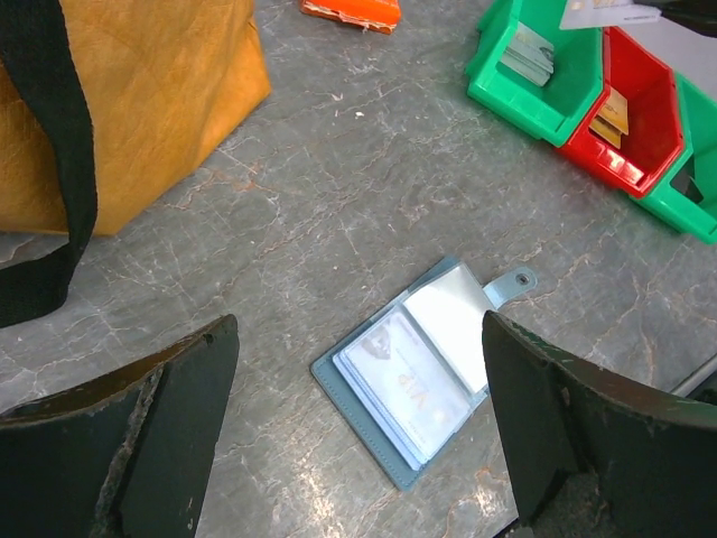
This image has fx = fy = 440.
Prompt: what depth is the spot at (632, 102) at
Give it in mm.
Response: 567 millimetres

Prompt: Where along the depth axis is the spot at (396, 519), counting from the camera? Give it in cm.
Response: 28.1 centimetres

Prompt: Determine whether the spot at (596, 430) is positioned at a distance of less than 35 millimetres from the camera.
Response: no

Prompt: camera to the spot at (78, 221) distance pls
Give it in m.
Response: 0.184 metres

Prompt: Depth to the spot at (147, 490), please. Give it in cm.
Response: 8.8 centimetres

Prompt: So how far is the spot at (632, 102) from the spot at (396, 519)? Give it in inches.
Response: 22.7 inches

